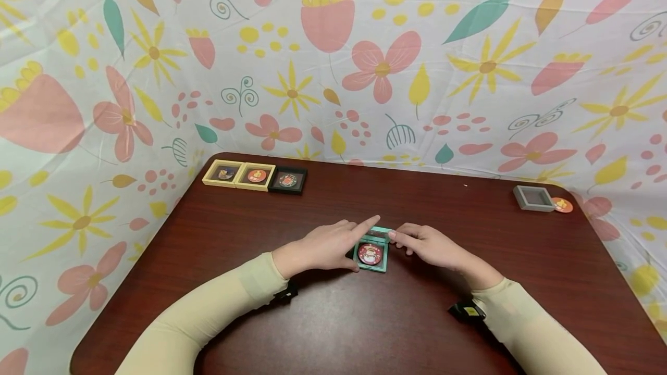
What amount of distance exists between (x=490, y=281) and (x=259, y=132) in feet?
2.031

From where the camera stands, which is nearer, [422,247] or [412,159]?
[422,247]

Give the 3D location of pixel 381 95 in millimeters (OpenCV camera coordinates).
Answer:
(119, -212, 515)

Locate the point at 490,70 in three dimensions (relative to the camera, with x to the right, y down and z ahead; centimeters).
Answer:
(28.2, -22.2, 42.1)

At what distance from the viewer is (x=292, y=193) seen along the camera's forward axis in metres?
0.660

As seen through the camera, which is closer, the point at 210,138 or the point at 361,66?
the point at 361,66

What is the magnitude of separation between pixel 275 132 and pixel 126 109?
1.044ft

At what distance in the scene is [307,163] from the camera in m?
0.744

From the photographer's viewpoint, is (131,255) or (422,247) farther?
(131,255)

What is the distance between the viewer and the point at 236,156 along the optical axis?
73.8 cm

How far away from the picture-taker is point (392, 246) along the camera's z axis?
0.545 metres

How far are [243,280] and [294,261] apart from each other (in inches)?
3.42

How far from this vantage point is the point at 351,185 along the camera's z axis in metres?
0.688

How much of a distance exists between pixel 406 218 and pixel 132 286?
1.985 ft

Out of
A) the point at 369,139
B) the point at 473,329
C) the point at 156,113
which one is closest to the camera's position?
the point at 473,329

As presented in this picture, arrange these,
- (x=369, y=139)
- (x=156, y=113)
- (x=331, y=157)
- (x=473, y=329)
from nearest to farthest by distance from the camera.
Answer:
(x=473, y=329) < (x=156, y=113) < (x=369, y=139) < (x=331, y=157)

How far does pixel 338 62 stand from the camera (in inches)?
18.22

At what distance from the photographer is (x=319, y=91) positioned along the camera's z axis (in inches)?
20.67

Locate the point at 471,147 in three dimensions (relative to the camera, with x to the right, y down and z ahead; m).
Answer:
(0.347, -0.105, 0.582)

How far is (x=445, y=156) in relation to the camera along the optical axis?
0.626 metres

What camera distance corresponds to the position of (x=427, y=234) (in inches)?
18.20

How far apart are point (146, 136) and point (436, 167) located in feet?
2.186

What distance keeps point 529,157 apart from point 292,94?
1.910 feet
